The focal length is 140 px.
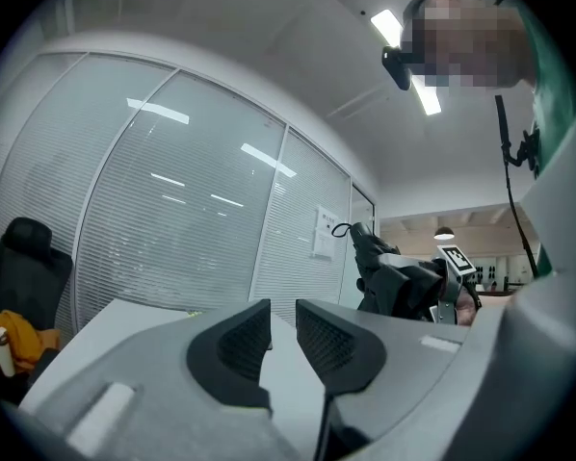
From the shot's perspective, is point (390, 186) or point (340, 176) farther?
point (390, 186)

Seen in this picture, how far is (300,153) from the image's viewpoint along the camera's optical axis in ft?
4.37

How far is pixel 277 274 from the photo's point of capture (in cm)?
107.9

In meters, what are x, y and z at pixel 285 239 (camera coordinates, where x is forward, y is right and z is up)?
(1.147, -0.019, -0.069)

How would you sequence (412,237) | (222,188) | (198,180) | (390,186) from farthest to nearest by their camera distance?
(412,237) > (390,186) > (222,188) > (198,180)

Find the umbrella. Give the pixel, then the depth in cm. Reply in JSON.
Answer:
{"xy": [383, 268], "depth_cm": 15.2}

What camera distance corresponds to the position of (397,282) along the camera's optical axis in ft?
0.40

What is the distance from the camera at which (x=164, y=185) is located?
0.65 metres

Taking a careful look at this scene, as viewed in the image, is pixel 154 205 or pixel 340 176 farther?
pixel 340 176

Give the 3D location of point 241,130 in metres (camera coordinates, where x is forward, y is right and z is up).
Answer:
(0.964, -0.358, 0.782)

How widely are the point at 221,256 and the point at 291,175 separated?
878mm

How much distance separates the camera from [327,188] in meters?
1.55

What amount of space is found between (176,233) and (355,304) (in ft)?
7.32

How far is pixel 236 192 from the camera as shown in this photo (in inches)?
36.43

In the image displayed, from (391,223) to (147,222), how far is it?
3526 millimetres

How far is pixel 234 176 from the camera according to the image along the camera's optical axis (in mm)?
923

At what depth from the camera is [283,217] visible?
115.1 cm

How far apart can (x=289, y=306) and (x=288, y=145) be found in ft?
4.70
